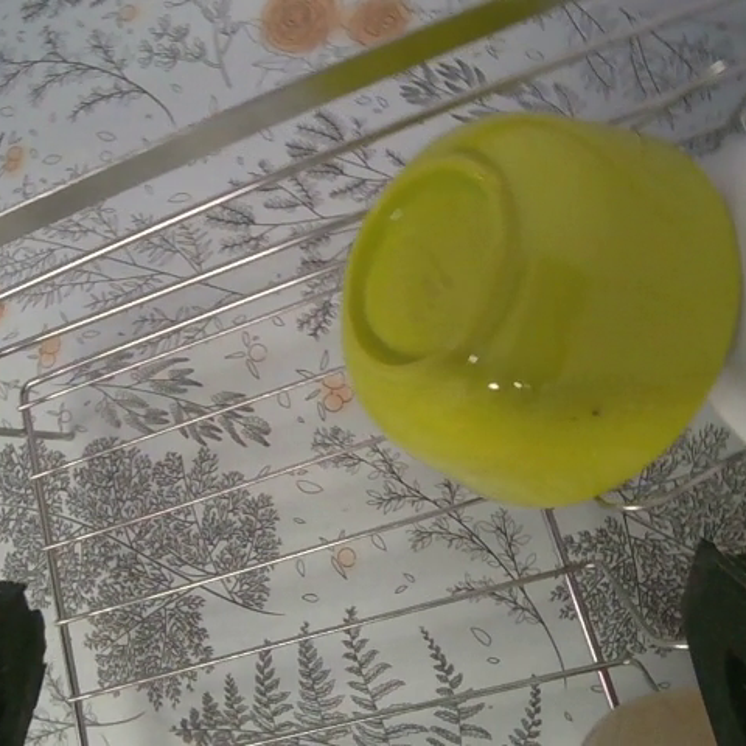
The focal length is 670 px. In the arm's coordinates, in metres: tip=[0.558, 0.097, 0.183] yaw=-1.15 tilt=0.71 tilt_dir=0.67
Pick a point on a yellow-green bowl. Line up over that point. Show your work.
Yellow-green bowl: pixel (543, 286)
Spot straight below the gripper: (458, 570)
Gap right in the picture ~ 0.031 m
Gap up in the picture ~ 0.065 m
Picture right, in the arm's axes = (cos(yaw), sin(yaw)) = (cos(-1.15), sin(-1.15)) = (0.408, -0.913)
Picture up, in the arm's axes = (-sin(yaw), cos(yaw)) = (0.913, 0.408)
Move = gap right * picture right + gap up * picture up = 0.031 * (0.408, -0.913) + 0.065 * (0.913, 0.408) = (0.072, -0.002) m
Goal = tip + move = (0.558, 0.097) + (0.072, -0.002) = (0.630, 0.095) m
Distance to move = sqrt(0.072**2 + (-0.002)**2) = 0.072 m
Already lined up (within 0.02 m)? 0.072 >= 0.02, so no
